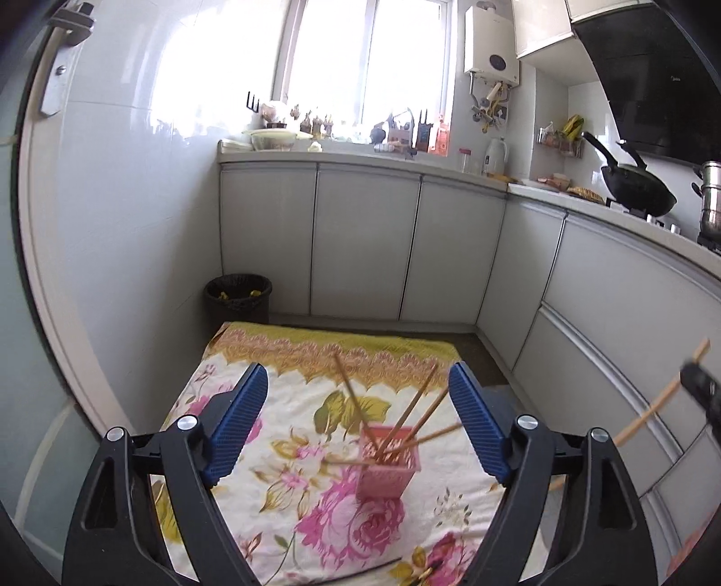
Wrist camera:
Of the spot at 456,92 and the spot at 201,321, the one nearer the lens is the spot at 201,321.
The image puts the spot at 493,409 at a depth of 0.085m.
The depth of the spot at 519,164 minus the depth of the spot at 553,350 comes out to 0.538m.
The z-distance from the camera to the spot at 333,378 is 0.556m.
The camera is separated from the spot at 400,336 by 1.290m.
